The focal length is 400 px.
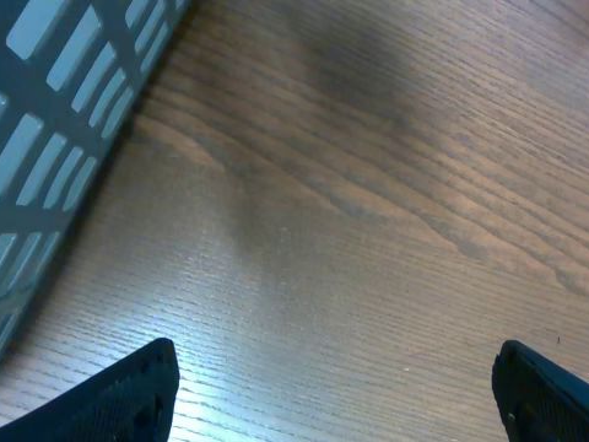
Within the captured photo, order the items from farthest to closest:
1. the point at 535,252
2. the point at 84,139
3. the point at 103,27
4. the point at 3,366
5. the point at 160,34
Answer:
the point at 535,252
the point at 3,366
the point at 160,34
the point at 84,139
the point at 103,27

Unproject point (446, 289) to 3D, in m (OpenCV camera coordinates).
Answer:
(0.102, 0.046, 0.258)

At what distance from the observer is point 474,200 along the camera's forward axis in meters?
0.265

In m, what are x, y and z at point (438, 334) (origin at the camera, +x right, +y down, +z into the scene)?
(0.096, 0.075, 0.255)

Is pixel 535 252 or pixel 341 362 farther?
pixel 535 252

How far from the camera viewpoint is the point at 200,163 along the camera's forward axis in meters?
0.245

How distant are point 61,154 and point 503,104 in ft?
0.890

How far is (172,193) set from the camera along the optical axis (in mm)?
242

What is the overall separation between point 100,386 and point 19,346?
7.59 inches

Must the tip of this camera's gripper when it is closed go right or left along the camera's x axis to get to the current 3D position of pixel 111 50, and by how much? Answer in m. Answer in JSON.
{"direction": "left", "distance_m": 0.074}

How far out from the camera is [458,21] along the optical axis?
10.78 inches

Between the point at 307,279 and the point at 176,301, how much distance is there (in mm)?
78

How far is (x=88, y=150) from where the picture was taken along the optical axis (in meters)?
0.174

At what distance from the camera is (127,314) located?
234 millimetres

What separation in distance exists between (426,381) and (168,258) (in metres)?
0.179

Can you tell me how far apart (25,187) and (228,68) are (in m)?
0.153

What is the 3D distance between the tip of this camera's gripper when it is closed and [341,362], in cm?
16.2

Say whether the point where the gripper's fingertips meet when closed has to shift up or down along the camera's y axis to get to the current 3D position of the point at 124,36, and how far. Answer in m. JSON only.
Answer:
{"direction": "up", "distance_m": 0.102}

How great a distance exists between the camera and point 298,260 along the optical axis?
0.248 metres

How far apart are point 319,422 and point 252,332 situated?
7.0cm

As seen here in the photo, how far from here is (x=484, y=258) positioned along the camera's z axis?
0.864 feet

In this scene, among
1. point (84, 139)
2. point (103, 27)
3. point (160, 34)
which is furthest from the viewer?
point (160, 34)

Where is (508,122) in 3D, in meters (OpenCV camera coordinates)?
(0.155, -0.071, 0.273)

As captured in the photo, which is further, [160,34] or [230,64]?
[230,64]

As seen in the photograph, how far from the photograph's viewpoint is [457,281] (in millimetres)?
259

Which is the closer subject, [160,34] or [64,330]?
[160,34]

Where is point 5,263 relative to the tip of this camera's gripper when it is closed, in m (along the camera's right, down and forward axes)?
(-0.105, -0.019, 0.049)
